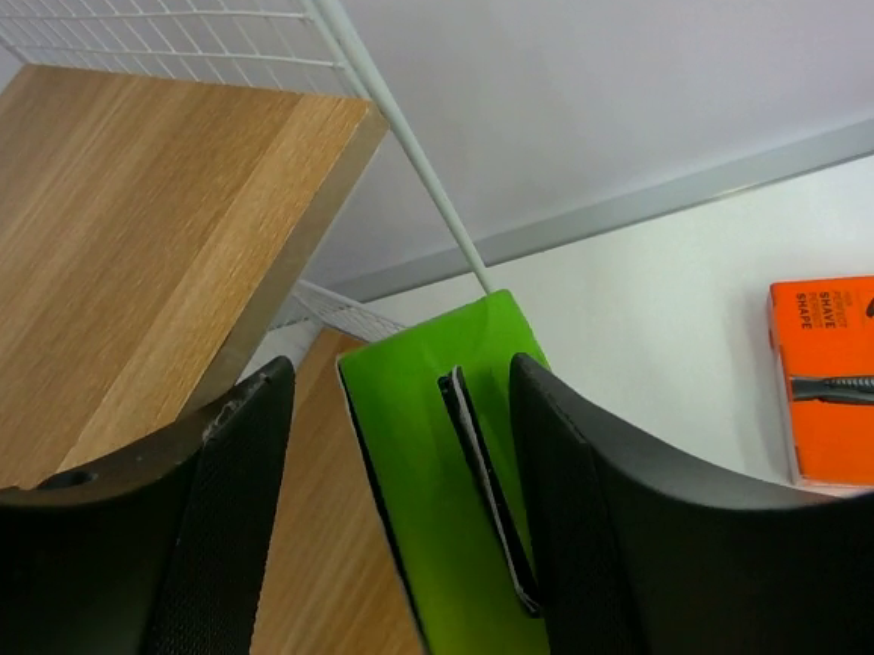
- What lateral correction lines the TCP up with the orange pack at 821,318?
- right: 8.0 in
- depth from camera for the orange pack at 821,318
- 11.1 in
